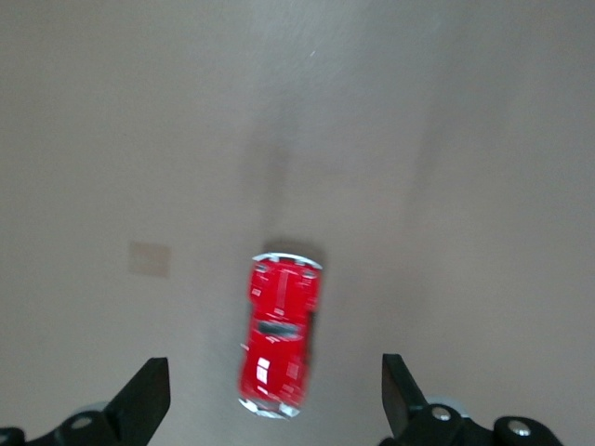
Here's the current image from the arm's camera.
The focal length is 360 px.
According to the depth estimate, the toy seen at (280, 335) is 23 centimeters from the camera.
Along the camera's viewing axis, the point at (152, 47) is 24 centimeters out.
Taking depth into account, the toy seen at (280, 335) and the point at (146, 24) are 22 centimeters apart.
